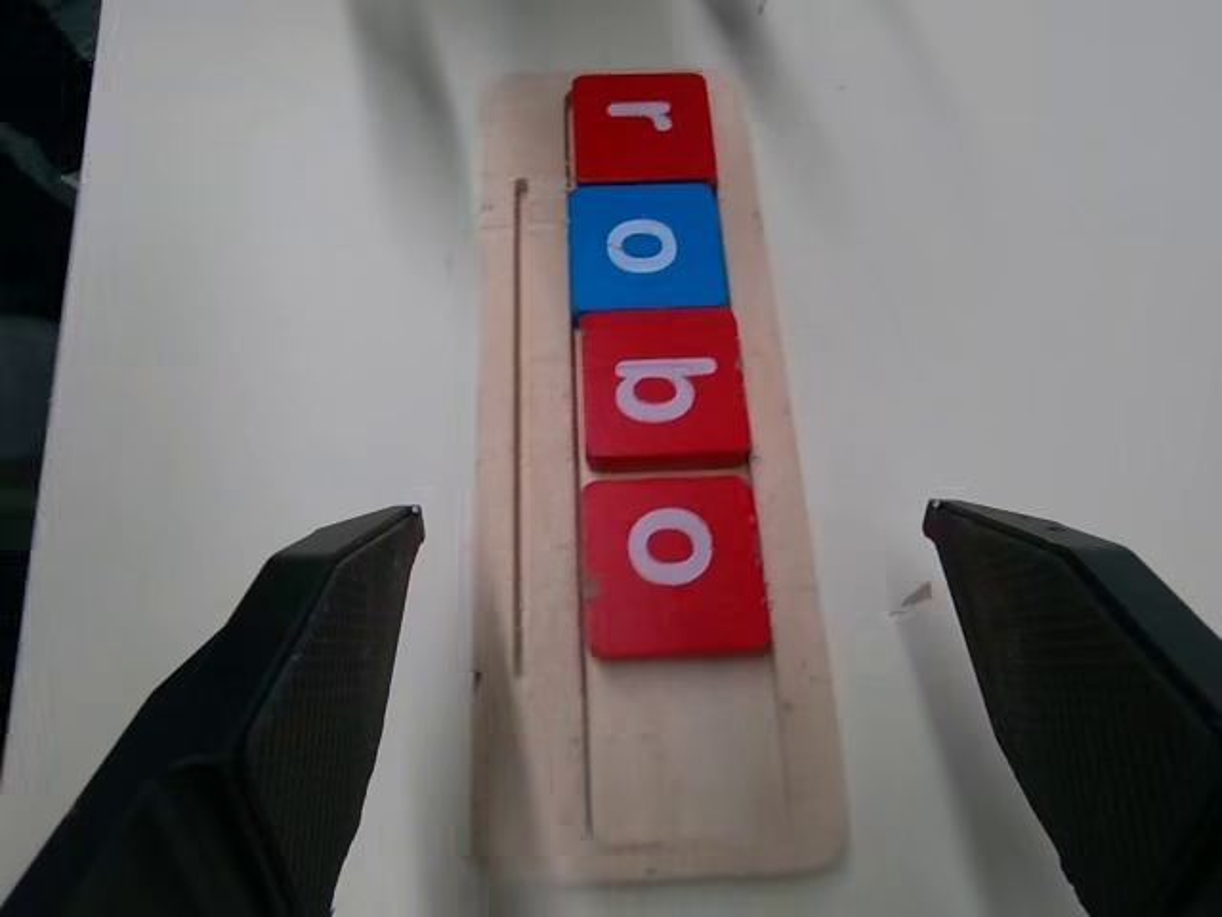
Please tell me the depth of the blue block as seen from the camera.
1) 13.7 centimetres 2) 8.5 centimetres
1) 13.7 centimetres
Tell me how wide the blue block is.
1) 5.9 centimetres 2) 2.8 centimetres 3) 1.3 centimetres 4) 0.6 centimetres
2) 2.8 centimetres
